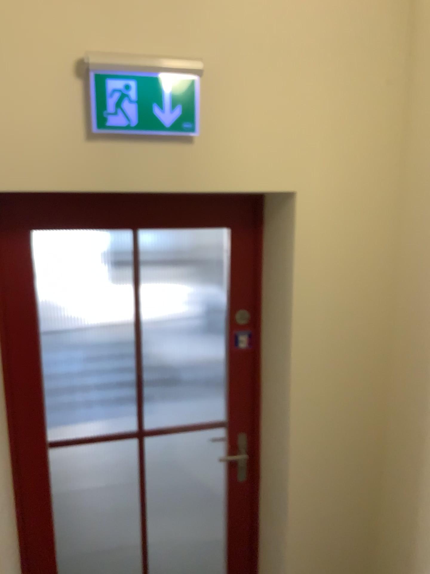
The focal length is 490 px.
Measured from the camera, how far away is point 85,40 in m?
1.39

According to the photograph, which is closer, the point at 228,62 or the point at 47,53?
the point at 47,53

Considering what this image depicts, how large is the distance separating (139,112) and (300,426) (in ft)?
4.02

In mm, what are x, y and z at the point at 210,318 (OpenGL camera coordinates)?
(-37, -228, -3357)

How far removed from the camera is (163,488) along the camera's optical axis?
347 centimetres

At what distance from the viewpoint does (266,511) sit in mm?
2096

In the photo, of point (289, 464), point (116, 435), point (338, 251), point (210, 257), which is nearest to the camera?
point (338, 251)

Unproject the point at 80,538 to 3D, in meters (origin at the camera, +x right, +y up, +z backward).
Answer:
(-0.84, -1.57, -3.01)

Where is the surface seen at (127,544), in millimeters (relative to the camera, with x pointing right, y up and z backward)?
(-537, -1576, -2957)

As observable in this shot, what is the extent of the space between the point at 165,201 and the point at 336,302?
746mm

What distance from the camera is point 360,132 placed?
1655mm

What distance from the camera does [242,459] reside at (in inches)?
84.4

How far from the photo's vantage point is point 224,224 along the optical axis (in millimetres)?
1945

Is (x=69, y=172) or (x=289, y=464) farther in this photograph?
(x=289, y=464)

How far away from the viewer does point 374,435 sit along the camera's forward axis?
75.0 inches

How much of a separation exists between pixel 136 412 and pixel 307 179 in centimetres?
120

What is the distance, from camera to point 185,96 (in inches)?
57.0

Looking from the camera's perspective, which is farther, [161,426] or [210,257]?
[210,257]

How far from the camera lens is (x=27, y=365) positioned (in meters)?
1.86

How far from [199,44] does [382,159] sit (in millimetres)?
728

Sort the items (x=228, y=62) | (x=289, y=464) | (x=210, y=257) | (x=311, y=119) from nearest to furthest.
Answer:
1. (x=228, y=62)
2. (x=311, y=119)
3. (x=289, y=464)
4. (x=210, y=257)

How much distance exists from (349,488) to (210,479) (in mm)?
1873

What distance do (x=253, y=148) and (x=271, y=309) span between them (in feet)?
2.13
